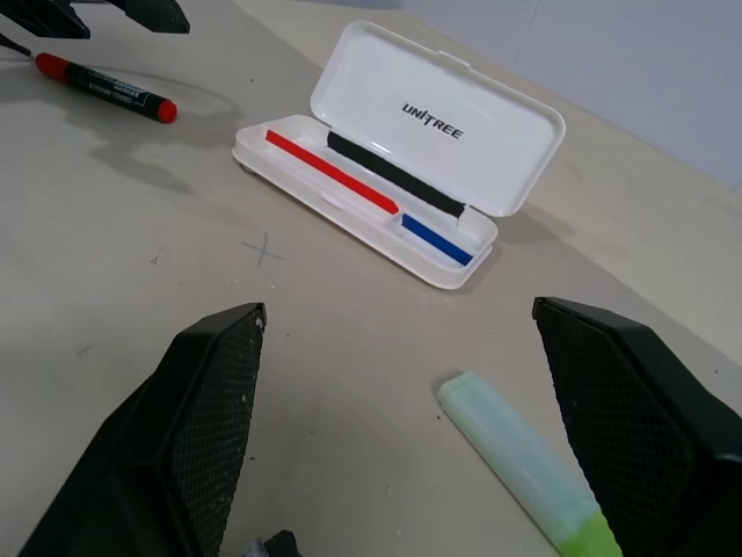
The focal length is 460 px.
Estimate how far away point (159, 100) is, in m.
0.356
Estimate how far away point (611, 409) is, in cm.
7.2
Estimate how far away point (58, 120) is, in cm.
33.2
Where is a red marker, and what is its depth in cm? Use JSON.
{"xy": [104, 87], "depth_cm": 35.8}
